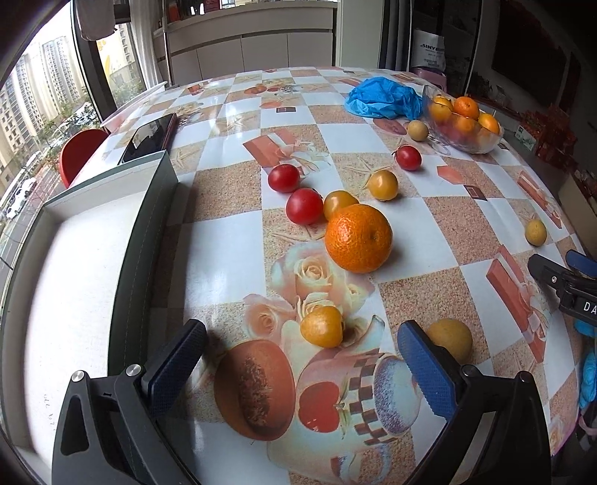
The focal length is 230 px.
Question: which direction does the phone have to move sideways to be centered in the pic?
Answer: right

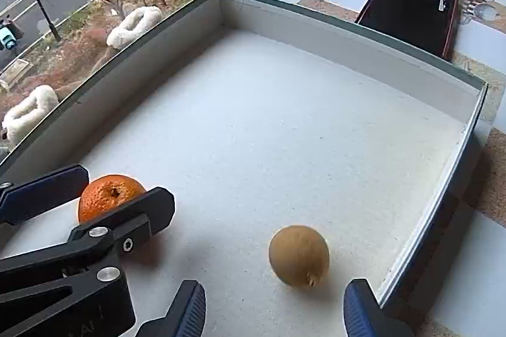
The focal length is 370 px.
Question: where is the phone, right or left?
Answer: right

